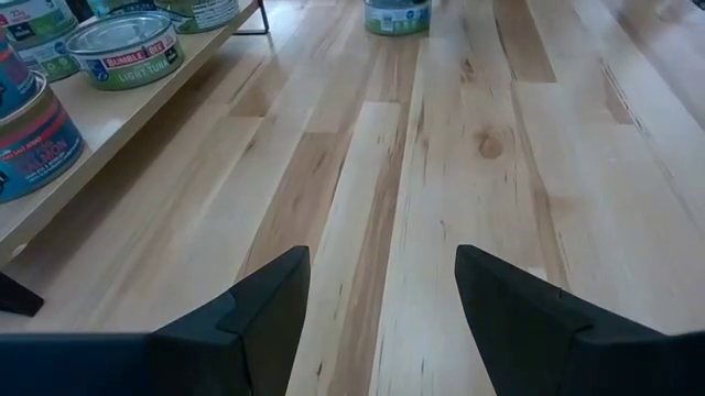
- On a slide of this picture viewed from its reverse side, which way from the lid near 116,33 is the green-labelled tuna can near 390,21, left or right?
= left
- Sweeping your eyes across this photo in one direction, from which side, right or left, should you start so that the green-labelled tuna can near 390,21 is seen before the lid?
= right
- A helper must lay a rope straight from the camera to one object. Which requires the longest rope, the lid or the blue-labelled can near 18,84?
= the lid
